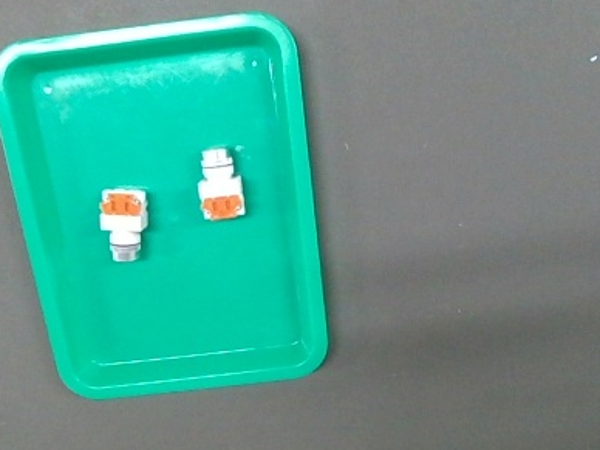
the green tray at (116, 109) real width: 0.262 meters
sensor-to-green tray at (116, 109) distance: 0.537 meters
